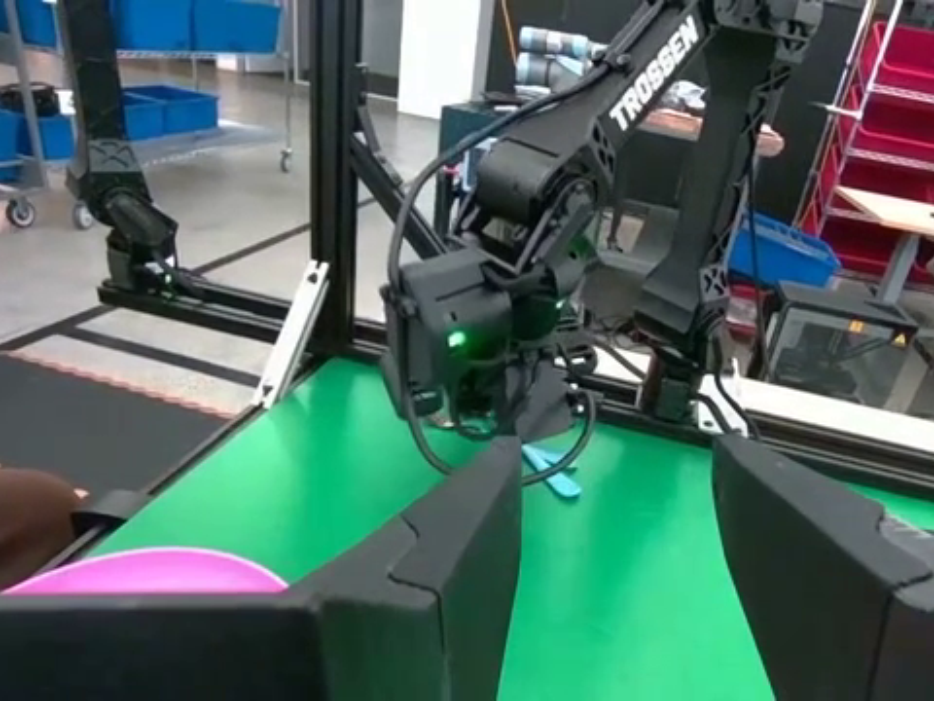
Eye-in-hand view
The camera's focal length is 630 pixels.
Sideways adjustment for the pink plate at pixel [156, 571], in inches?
Left: 9.6 in.
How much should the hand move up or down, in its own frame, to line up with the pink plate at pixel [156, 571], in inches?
Down: 7.6 in.
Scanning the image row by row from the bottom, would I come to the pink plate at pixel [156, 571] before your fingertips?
Yes.
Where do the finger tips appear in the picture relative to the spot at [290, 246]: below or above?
Below.
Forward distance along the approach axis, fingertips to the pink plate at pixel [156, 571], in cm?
20.0 cm.
